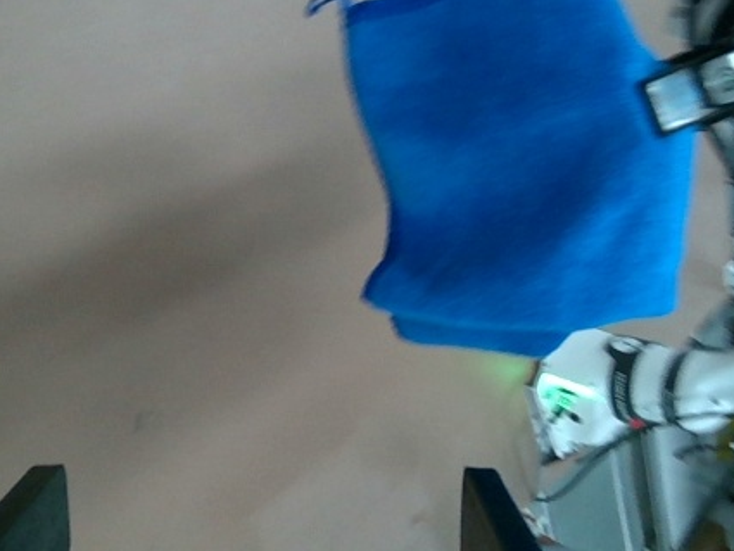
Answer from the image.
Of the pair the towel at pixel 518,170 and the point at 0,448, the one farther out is the point at 0,448.
